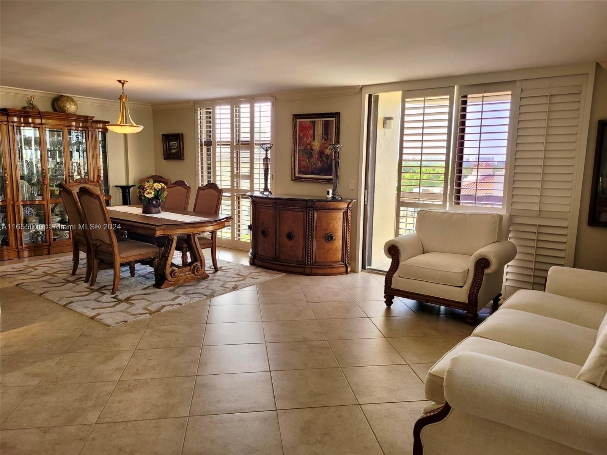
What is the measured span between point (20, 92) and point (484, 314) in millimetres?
6347

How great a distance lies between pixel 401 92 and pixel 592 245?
2692mm

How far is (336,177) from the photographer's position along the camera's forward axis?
5.18m

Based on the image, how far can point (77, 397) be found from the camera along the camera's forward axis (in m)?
2.37

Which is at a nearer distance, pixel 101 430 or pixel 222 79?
pixel 101 430

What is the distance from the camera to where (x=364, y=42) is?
317cm

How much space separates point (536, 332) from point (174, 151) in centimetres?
625

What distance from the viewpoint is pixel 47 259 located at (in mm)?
5590

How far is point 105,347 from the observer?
3033mm

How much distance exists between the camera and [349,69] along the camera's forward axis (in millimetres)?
4133

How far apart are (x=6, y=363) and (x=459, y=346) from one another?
9.36 ft

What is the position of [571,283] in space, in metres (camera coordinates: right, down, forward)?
(1.81, 0.38, 2.82)

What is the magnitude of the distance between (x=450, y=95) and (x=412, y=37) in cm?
162

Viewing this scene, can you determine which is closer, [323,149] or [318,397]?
[318,397]

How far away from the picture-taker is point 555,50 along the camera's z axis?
328cm

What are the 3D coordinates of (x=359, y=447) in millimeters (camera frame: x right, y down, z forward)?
(266, 1046, 1979)

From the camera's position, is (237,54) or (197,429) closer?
(197,429)

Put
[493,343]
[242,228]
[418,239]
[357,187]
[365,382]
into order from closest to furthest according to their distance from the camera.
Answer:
1. [493,343]
2. [365,382]
3. [418,239]
4. [357,187]
5. [242,228]

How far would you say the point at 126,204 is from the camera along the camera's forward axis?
22.0ft

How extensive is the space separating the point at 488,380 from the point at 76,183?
5140 millimetres

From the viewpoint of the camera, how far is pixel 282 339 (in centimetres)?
320

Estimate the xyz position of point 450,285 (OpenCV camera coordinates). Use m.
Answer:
(1.29, 0.51, 3.64)

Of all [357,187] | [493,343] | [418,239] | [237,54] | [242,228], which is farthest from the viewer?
[242,228]
